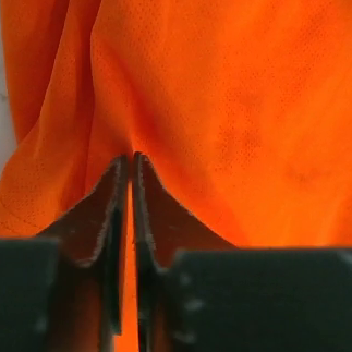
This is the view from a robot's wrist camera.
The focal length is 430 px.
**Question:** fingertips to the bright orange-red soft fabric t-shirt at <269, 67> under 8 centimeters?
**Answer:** Yep.

